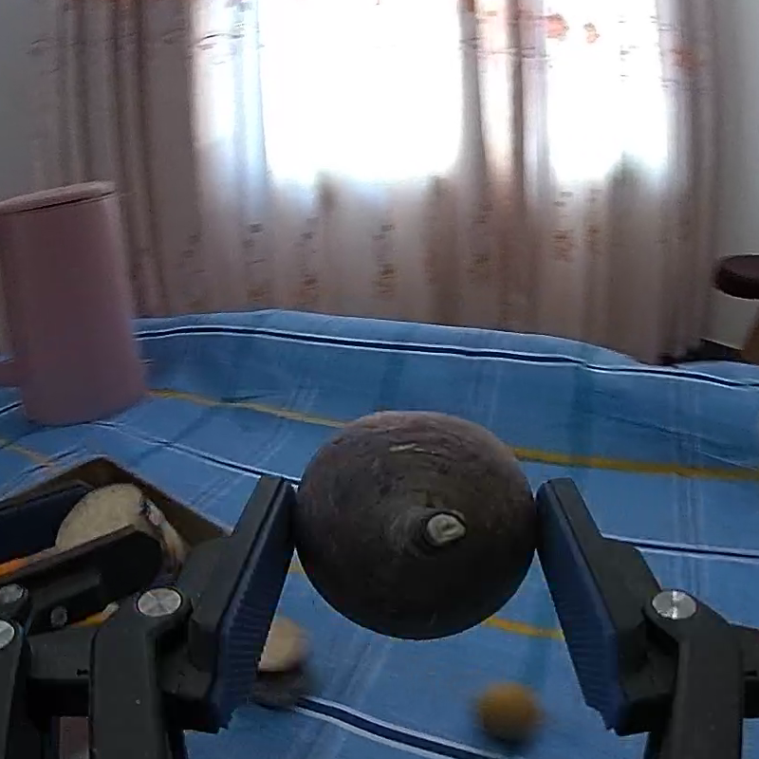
<question>If depth keying removed only the more distant of the round dark brown fruit located at (413,514) and the pink kettle, would the pink kettle stay in the picture?</question>
<answer>no</answer>
<question>If this photo were rotated 90 degrees counterclockwise, would the round dark brown fruit located at (413,514) be below or above the pink kettle?</question>
<answer>above</answer>
<question>If a robot wrongly reported which side of the round dark brown fruit located at (413,514) the pink kettle is on, what did it report, right or left?</question>
<answer>right</answer>
